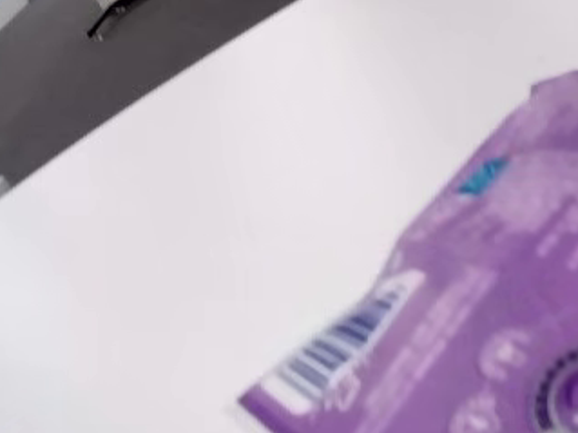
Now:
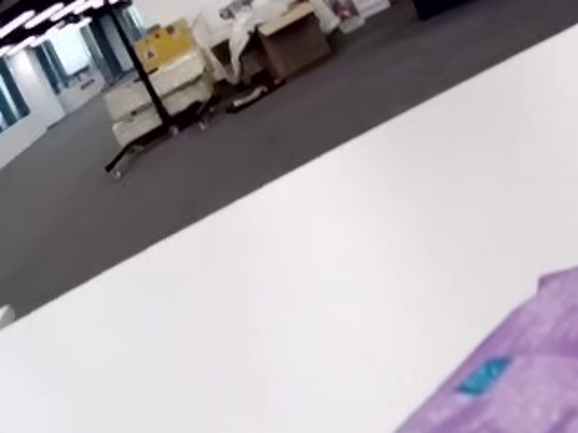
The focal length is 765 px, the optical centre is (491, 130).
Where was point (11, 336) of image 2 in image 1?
[8, 204]
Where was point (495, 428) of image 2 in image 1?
[497, 221]
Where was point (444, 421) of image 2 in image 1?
[447, 220]
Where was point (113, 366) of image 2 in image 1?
[109, 217]
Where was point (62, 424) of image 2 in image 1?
[62, 282]
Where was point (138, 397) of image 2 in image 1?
[136, 244]
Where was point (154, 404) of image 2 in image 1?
[153, 249]
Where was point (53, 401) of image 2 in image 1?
[52, 260]
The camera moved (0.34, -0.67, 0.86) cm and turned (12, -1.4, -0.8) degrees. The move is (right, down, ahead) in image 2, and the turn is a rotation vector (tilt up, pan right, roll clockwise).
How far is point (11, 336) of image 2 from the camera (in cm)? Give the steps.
In image 1: (8, 204)
Lens distortion: too large to triangulate
Depth by eye ≈ 56.1 cm
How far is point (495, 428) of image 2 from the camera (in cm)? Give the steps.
In image 1: (497, 221)
Lens distortion: too large to triangulate
Depth by eye ≈ 13.0 cm
